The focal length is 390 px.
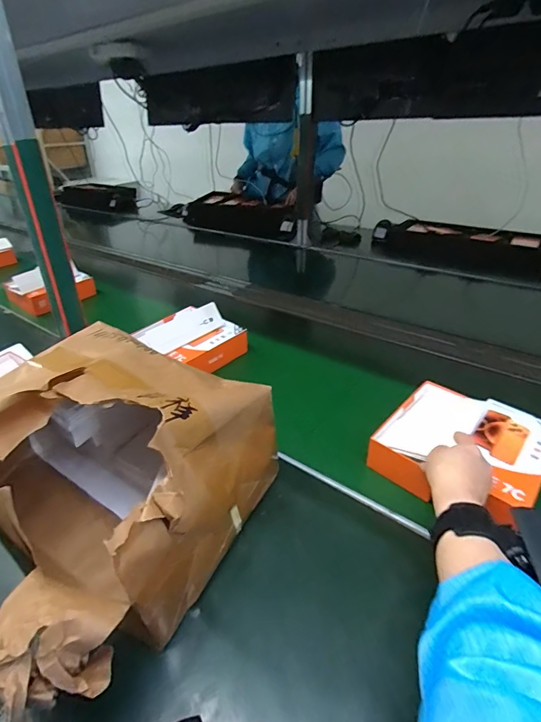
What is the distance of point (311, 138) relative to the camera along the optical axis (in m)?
1.33

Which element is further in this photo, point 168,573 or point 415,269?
point 415,269

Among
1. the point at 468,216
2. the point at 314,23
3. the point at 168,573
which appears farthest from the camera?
the point at 468,216

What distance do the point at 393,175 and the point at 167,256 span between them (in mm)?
1181

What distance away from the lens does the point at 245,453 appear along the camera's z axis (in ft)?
1.55

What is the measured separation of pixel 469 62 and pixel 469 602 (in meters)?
1.19

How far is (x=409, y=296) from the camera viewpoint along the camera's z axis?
1426 mm

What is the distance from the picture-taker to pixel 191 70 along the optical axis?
4.226 ft

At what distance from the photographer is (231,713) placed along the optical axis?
38.3cm

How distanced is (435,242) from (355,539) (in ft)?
3.81

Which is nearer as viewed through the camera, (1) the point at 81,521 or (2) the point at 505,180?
(1) the point at 81,521

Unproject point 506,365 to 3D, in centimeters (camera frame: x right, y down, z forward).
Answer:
(47.1, 0.3, 81.3)

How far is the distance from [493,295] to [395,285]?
0.31 meters

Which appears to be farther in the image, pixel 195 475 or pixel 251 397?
pixel 251 397

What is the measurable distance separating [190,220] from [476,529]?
183.4cm

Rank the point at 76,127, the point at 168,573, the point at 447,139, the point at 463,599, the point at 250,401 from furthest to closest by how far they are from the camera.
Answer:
the point at 76,127, the point at 447,139, the point at 250,401, the point at 168,573, the point at 463,599

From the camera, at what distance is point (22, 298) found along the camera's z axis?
968 mm

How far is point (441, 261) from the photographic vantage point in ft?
4.38

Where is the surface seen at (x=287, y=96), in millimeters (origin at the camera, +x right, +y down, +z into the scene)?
(59, -903, 1230)

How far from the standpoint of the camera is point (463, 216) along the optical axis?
1.38 metres

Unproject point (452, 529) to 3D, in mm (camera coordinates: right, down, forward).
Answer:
(157, 143, 366)

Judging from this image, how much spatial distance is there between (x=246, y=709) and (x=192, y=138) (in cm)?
191.0

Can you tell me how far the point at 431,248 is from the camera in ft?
4.42
